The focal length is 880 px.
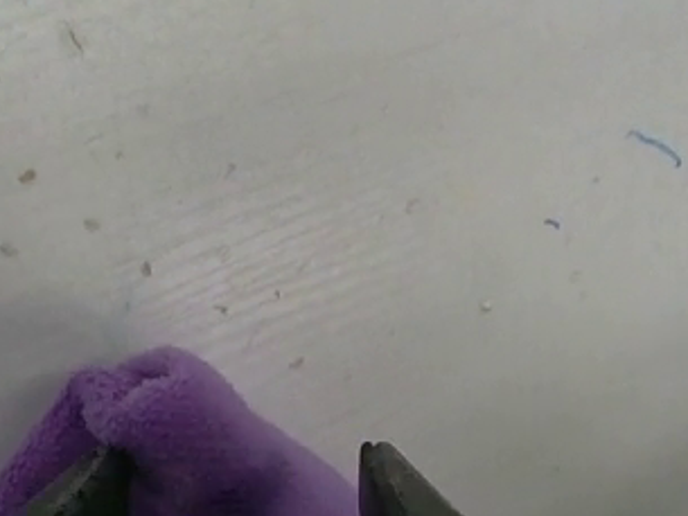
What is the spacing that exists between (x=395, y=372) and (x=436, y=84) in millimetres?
73

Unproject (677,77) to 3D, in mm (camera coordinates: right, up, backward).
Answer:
(98, 53, -267)

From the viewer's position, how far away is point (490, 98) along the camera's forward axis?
23.3 cm

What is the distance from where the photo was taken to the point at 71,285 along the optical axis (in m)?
0.182

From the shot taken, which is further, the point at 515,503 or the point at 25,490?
the point at 515,503

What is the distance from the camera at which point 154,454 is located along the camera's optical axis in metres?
0.162

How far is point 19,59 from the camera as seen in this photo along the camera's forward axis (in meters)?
0.174

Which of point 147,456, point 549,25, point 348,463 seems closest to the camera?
point 147,456

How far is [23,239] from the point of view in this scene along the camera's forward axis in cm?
17.7

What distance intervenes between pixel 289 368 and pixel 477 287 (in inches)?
2.28

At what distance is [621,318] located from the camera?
26.4 centimetres

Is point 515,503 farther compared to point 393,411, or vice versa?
point 515,503

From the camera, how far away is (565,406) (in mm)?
256

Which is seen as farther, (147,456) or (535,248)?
(535,248)

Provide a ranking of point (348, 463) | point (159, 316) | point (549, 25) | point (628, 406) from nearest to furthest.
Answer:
point (159, 316) < point (348, 463) < point (549, 25) < point (628, 406)

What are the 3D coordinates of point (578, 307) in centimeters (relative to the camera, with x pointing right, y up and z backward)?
(6.7, -1.4, -25.5)

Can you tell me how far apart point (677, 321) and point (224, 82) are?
0.536ft

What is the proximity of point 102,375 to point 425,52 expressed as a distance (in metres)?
0.111

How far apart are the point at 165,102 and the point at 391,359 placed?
85mm

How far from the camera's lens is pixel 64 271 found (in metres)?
0.181

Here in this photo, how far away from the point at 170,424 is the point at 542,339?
0.124 meters

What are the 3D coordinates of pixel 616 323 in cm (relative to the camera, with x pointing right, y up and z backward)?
(8.0, -2.0, -26.3)

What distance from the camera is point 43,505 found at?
0.109m
